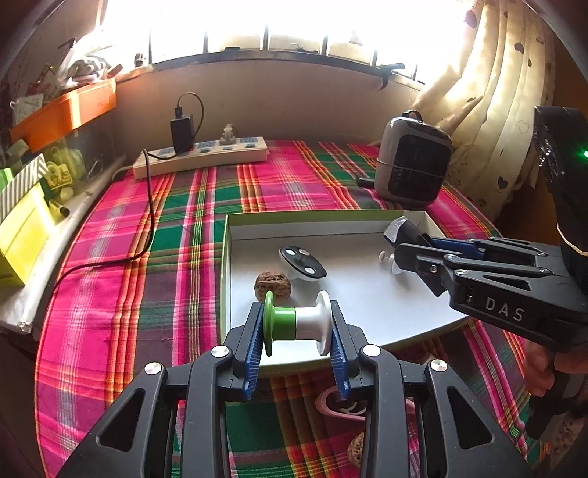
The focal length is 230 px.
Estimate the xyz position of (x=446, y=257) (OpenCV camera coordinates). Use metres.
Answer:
(0.089, 0.005, 0.110)

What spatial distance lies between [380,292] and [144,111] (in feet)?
1.960

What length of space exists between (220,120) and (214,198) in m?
0.290

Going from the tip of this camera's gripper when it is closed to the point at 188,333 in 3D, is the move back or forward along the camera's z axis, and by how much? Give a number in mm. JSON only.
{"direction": "forward", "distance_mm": 31}

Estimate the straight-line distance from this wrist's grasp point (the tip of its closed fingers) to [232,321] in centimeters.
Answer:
6.7

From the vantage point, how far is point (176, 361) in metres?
0.143

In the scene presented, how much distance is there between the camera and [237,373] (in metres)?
0.070

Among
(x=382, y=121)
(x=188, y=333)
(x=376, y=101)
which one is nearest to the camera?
(x=188, y=333)

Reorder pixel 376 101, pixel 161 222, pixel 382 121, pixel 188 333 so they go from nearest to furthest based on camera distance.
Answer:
pixel 188 333 → pixel 161 222 → pixel 376 101 → pixel 382 121

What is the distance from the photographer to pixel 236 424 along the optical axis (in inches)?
4.65

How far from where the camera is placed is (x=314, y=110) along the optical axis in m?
0.477

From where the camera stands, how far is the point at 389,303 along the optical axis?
0.647 feet

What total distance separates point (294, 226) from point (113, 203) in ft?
0.986

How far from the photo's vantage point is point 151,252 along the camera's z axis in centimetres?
21.5

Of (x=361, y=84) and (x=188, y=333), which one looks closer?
(x=188, y=333)

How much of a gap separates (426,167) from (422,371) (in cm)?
30.4

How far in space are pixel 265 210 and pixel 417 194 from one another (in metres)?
0.229

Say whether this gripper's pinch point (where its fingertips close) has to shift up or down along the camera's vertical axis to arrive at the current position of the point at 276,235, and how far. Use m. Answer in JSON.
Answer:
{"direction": "up", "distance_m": 0.050}

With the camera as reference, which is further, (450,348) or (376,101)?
(376,101)

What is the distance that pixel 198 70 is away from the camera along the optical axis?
355mm

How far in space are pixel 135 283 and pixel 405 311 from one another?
0.871ft

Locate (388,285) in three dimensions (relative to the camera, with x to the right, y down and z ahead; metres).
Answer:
(0.094, 0.036, 0.212)

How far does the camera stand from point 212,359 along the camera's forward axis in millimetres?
71

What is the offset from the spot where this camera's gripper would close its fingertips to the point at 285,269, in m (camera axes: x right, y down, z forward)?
(-0.008, -0.016, 0.084)

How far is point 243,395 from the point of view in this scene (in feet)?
0.207

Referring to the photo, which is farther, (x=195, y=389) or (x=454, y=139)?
(x=454, y=139)

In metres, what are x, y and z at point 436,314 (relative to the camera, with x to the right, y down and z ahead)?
(0.143, 0.065, 0.190)
